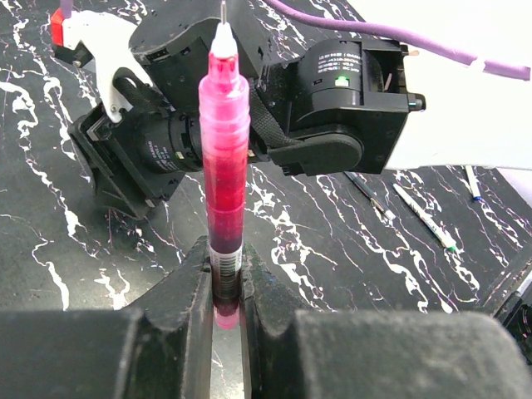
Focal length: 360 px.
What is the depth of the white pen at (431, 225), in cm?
53.6
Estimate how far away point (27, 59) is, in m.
0.44
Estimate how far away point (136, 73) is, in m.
0.28
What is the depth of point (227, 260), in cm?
10.6
